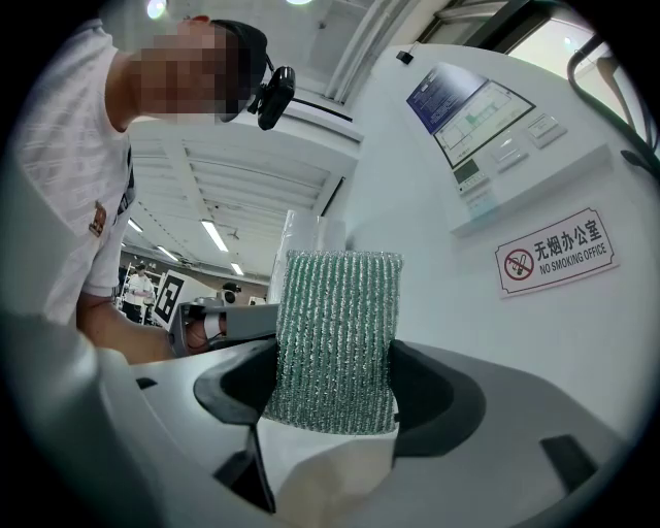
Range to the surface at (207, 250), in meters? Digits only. 3.568
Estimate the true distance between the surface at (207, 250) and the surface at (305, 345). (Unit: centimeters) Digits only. 486.0
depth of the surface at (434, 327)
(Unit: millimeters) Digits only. 362
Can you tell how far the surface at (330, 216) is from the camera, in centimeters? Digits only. 162.6
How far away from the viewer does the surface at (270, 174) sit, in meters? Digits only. 1.656
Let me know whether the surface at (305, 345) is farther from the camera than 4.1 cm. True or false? True
